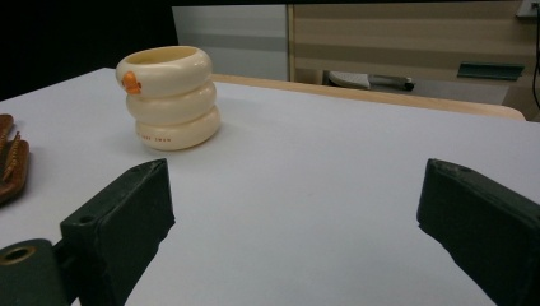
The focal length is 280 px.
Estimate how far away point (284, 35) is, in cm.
144.4
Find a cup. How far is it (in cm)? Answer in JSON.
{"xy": [171, 97], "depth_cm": 28.8}
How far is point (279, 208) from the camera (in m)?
0.234
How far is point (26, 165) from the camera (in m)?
0.283
